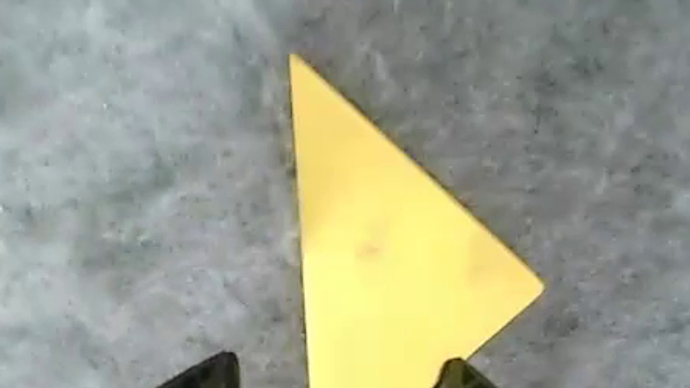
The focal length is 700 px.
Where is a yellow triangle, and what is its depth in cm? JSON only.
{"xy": [412, 284], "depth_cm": 15.0}
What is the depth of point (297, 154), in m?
0.14
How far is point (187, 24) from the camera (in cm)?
13.7
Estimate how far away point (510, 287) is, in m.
0.15
